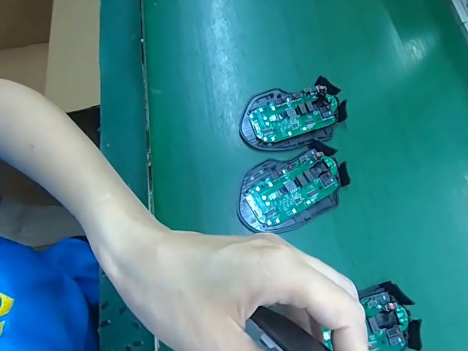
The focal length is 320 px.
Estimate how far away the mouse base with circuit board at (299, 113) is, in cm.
34.9
